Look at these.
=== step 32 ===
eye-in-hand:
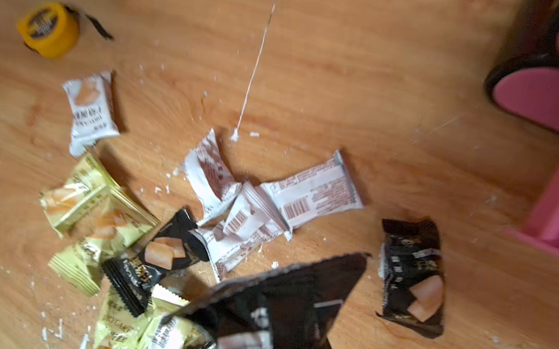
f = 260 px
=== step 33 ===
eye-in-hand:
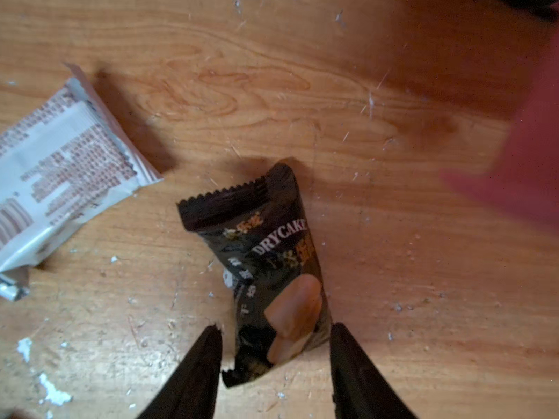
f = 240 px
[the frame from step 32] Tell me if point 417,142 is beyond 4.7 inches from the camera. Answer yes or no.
Yes.

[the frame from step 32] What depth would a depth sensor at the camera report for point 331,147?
10.0 inches.

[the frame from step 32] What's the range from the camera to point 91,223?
10.1 inches.

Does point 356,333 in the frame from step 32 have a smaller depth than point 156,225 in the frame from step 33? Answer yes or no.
No.

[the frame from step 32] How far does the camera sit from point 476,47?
10.4 inches.

